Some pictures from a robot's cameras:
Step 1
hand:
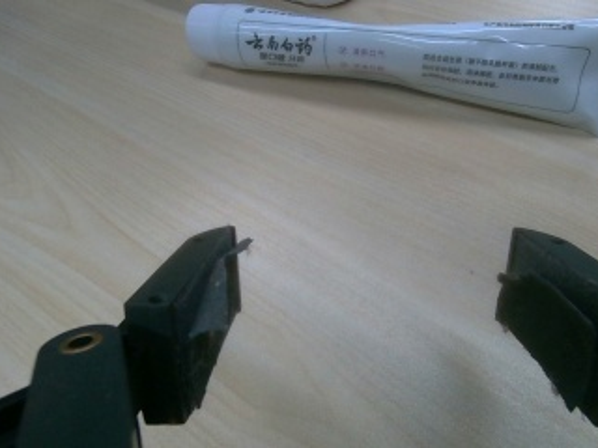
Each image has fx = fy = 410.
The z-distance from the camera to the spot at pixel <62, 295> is 0.158 m.
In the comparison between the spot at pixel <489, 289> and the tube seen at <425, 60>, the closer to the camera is the spot at pixel <489, 289>.
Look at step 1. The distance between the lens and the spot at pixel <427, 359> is 0.125 m.
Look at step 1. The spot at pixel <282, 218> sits 0.161 m from the camera.
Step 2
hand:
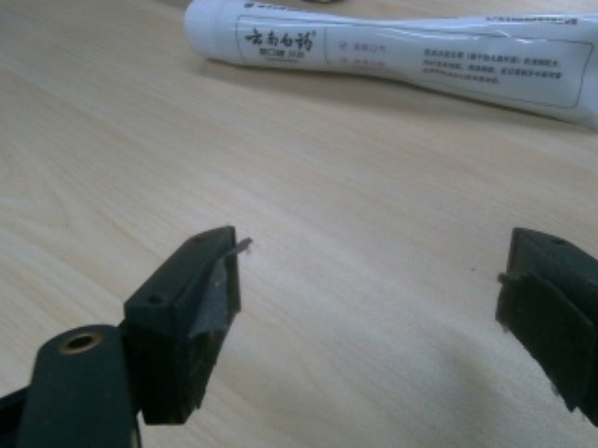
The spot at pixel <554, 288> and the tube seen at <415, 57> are 0.121 m apart.
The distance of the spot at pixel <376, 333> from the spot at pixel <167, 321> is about 0.081 m.
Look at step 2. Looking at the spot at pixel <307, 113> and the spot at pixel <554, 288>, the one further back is the spot at pixel <307, 113>.
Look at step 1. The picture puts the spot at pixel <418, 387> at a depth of 0.121 m.
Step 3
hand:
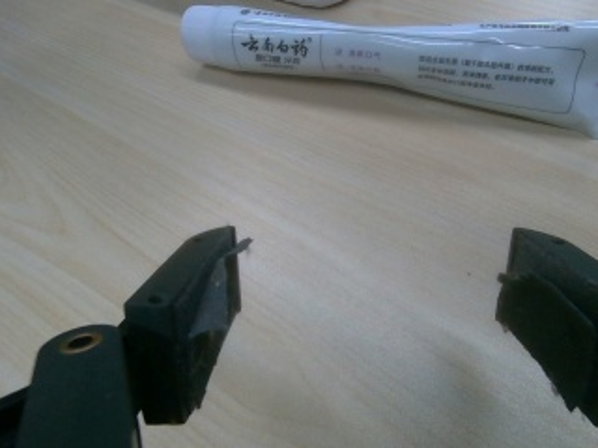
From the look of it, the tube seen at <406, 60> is 0.165 m from the camera.
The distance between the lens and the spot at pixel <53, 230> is 0.174 m.
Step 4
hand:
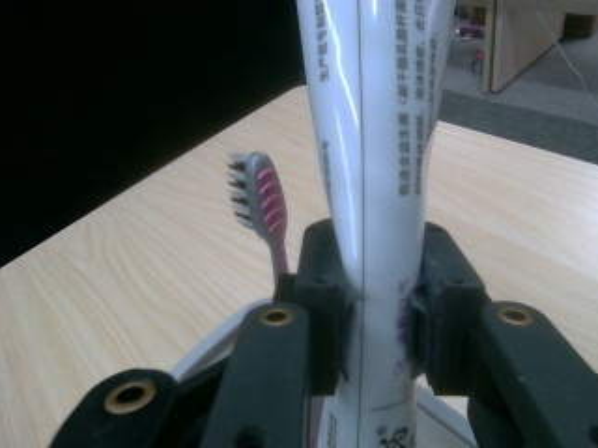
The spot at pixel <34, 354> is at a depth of 0.347 m.
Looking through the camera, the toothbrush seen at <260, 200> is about 0.133 m away.
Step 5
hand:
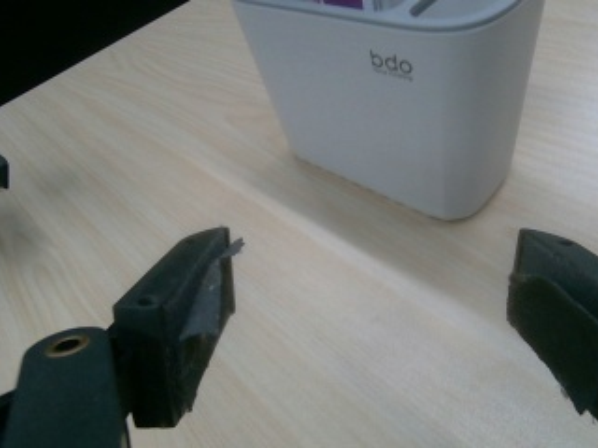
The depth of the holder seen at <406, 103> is 0.173 m.
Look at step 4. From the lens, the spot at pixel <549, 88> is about 1.497 m away.
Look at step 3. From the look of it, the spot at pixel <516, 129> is 0.168 m from the camera.
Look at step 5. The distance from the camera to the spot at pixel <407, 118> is 0.179 m.
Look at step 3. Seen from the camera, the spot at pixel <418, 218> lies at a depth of 0.152 m.
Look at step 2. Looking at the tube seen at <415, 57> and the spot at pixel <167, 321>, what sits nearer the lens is the spot at pixel <167, 321>.
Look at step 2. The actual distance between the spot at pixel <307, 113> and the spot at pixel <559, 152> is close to 0.109 m.
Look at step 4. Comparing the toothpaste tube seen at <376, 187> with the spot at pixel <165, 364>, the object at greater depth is the spot at pixel <165, 364>.
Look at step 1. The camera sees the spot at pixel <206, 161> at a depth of 0.184 m.
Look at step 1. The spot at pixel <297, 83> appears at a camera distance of 0.204 m.
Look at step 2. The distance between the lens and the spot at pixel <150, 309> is 0.064 m.
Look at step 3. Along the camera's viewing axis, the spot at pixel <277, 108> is 0.195 m out.
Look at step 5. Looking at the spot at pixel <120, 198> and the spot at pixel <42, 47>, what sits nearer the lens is the spot at pixel <120, 198>.
